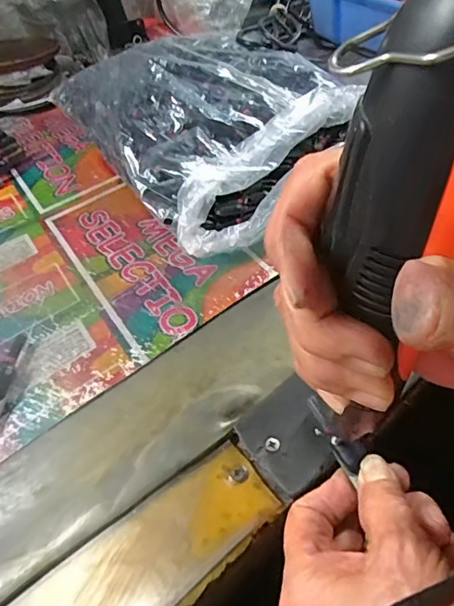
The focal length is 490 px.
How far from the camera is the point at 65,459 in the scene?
0.293 metres

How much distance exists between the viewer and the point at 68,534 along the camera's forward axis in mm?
266

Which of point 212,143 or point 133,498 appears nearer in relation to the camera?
point 133,498

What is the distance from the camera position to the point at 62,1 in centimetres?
57.7

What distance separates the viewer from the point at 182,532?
26.1 cm

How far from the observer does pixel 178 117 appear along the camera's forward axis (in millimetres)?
408

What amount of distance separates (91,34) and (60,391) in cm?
48.9

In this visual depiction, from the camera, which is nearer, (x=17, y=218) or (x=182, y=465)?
(x=182, y=465)

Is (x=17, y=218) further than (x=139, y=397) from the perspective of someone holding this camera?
Yes

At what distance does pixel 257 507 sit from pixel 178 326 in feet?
0.397

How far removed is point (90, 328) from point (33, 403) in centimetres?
5.5

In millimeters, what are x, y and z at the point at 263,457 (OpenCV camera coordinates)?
(21, 74, 269)

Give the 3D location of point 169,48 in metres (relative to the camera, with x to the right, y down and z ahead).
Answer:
(-0.057, -0.261, 0.462)

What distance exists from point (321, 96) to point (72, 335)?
0.927 ft

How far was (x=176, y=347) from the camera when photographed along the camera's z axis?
32.5 centimetres

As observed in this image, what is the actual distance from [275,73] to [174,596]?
0.417 metres

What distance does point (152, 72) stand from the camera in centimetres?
42.3

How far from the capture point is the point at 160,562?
0.254 metres

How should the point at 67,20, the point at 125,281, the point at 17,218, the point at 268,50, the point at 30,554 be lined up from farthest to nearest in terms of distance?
the point at 67,20, the point at 268,50, the point at 17,218, the point at 125,281, the point at 30,554

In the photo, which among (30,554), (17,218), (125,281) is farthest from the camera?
(17,218)

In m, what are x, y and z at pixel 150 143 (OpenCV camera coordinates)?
(-0.063, -0.140, 0.406)

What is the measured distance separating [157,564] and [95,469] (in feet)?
0.191

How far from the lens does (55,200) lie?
0.441 meters
